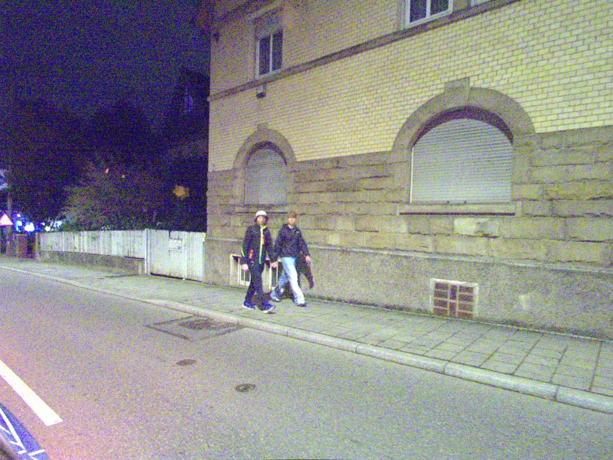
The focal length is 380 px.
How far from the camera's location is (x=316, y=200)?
26.3ft

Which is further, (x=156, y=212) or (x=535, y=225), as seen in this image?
(x=156, y=212)

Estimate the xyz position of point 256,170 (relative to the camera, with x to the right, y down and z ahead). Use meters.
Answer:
(-1.26, -1.45, 9.66)

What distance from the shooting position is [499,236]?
5.65 m

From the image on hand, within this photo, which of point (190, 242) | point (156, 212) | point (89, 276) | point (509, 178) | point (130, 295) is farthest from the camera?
point (156, 212)

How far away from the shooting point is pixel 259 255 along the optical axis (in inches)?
272

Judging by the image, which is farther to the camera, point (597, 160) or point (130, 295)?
point (130, 295)

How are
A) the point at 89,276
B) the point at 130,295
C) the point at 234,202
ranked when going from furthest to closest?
the point at 89,276
the point at 234,202
the point at 130,295

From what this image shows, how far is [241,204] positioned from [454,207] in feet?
18.1

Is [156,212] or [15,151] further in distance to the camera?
[15,151]

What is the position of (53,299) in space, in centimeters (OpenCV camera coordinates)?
(-595, 160, 902)

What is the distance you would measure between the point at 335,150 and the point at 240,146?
122 inches

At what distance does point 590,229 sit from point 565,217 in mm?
314

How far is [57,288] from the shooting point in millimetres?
11166

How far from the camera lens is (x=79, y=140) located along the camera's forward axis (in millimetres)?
29098

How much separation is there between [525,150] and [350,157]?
3049 mm

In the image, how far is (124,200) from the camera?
652 inches

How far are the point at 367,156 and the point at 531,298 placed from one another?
3561mm

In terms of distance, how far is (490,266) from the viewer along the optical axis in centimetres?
570

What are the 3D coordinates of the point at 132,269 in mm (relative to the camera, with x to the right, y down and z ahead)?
(-6088, 1347, 13410)

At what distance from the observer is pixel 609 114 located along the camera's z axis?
15.9 ft

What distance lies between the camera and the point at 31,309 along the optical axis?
776 centimetres

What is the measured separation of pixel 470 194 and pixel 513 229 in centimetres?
91
